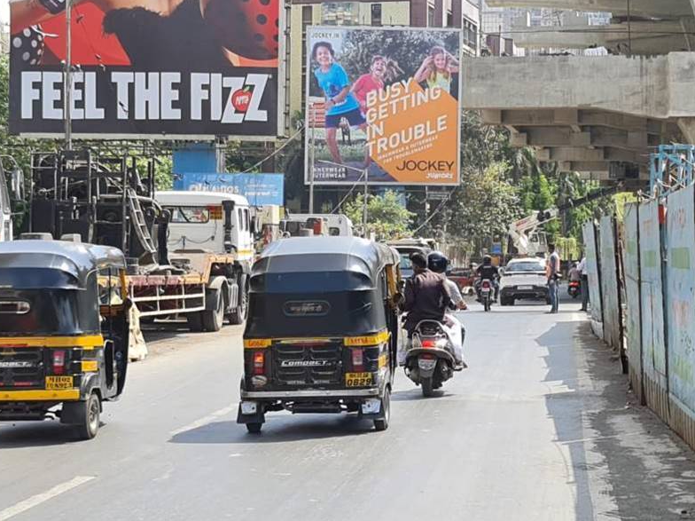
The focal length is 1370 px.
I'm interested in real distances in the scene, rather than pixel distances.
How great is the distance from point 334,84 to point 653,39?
14.4 m

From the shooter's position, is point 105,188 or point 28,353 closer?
point 28,353

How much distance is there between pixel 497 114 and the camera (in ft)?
157

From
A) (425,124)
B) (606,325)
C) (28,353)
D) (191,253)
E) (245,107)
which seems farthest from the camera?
(425,124)

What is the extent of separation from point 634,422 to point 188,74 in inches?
1377

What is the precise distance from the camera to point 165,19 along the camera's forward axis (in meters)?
47.1

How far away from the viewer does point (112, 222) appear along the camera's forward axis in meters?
25.7

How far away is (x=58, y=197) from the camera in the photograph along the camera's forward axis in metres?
25.0

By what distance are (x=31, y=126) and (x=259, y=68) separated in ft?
28.7

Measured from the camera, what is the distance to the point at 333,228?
1828 inches

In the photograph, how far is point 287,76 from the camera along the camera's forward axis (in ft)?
161

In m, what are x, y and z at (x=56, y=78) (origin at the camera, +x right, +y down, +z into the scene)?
(-10.25, -6.40, 48.33)

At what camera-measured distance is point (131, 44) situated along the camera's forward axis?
156 feet

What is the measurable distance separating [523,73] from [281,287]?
2954 centimetres

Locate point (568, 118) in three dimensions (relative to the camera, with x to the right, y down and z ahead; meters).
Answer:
(7.39, -4.74, 45.93)

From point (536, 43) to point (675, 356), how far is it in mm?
46658

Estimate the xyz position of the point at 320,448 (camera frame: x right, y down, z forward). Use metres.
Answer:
(-0.24, 1.66, 12.14)

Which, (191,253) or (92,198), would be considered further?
(191,253)

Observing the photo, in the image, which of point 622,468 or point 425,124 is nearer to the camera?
point 622,468

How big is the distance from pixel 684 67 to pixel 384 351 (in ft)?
88.7

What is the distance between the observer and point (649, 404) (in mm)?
14990

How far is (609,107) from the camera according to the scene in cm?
4090

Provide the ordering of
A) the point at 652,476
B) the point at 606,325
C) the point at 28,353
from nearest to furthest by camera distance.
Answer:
the point at 652,476 → the point at 28,353 → the point at 606,325
